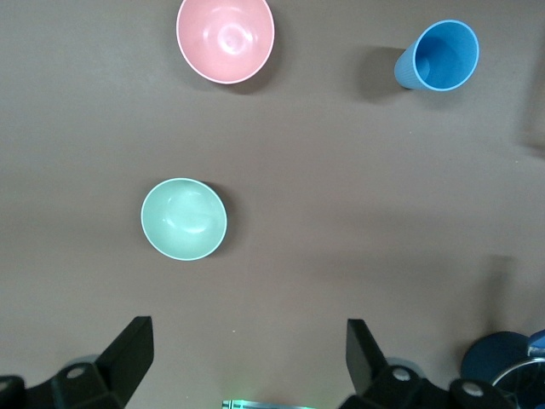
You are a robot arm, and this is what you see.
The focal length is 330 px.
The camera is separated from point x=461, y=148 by 537 millimeters.
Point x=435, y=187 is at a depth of 552 millimeters.
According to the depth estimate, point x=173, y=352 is 634 millimeters from the camera.
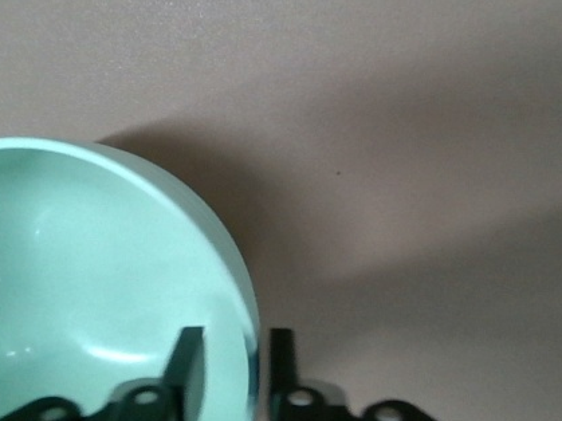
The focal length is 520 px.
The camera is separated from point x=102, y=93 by 193 millimeters.
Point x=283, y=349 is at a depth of 147 millimeters.
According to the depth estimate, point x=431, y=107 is 174 millimeters from the camera.
